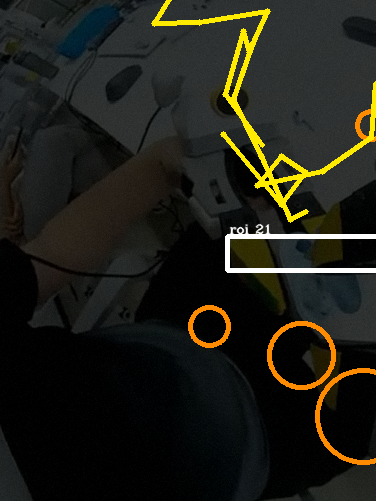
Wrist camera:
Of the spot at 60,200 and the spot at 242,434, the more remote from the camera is the spot at 60,200.
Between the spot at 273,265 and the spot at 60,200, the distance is 36.4 inches.
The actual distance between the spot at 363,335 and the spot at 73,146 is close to 40.0 inches.
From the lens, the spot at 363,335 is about 7.7 inches away.
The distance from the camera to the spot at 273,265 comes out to 5.6 inches.
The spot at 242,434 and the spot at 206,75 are 20.2 inches apart.
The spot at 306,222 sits 6.1 inches from the camera.
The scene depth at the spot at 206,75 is 14.7 inches.
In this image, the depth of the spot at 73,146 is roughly 35.0 inches.
